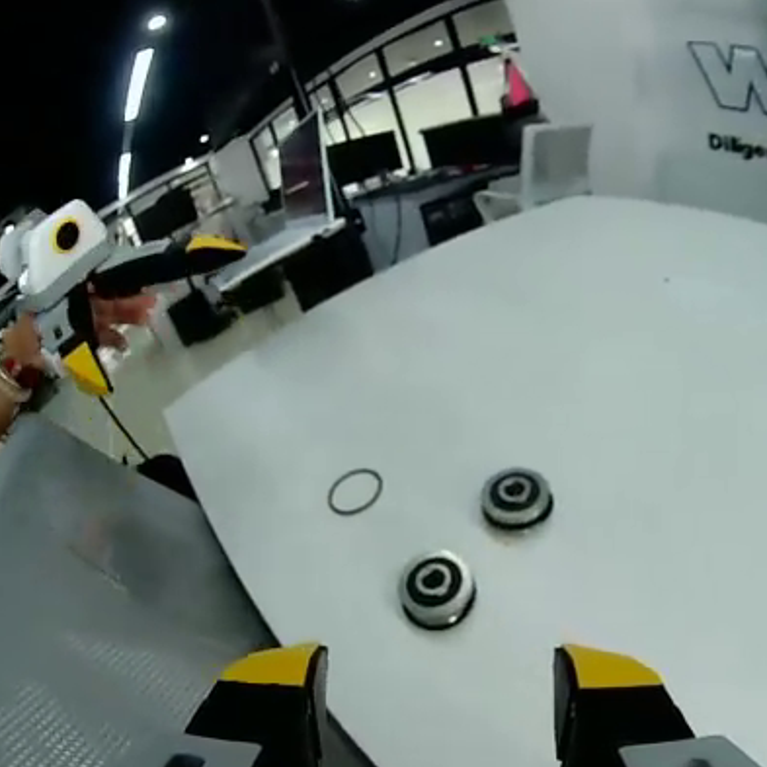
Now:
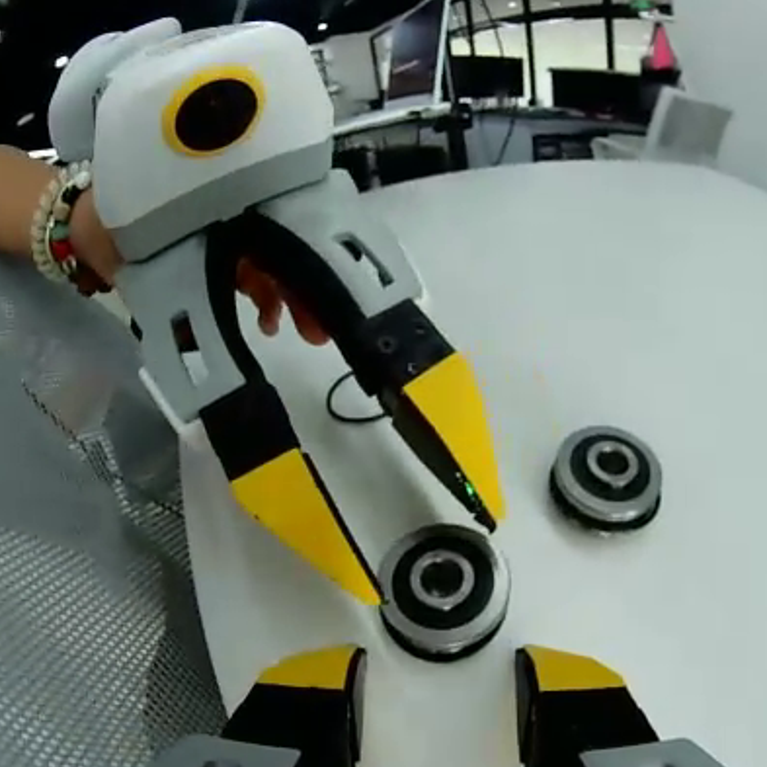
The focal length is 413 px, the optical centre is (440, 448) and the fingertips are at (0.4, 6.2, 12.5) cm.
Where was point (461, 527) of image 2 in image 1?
[436, 554]
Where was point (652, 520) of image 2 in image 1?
[551, 513]
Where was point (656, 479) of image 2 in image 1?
[545, 491]
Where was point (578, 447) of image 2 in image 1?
[494, 485]
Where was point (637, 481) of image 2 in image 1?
[532, 495]
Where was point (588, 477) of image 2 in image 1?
[500, 502]
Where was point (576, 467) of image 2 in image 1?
[493, 498]
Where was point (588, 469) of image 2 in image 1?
[500, 497]
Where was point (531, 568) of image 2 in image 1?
[484, 563]
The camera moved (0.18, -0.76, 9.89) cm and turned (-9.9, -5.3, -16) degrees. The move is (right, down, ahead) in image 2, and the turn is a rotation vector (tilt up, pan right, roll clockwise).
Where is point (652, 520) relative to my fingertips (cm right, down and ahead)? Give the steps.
Same point in image 1: (551, 513)
Lens distortion: too large to triangulate
Estimated depth: about 14.6 cm
Right of the camera: about 8.4 cm
Down from the camera: about 2.8 cm
Offset = (right, down, depth) - fingertips = (8.4, 2.8, 14.6) - (0.4, 6.2, 12.5) = (8.0, -3.4, 2.1) cm
Between the fingers? no
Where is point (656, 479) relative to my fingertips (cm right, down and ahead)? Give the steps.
Same point in image 1: (545, 491)
Lens distortion: too large to triangulate
Estimated depth: about 13.6 cm
Right of the camera: about 7.9 cm
Down from the camera: about 1.1 cm
Offset = (right, down, depth) - fingertips = (7.9, 1.1, 13.6) - (0.4, 6.2, 12.5) = (7.5, -5.1, 1.1) cm
Between the fingers? no
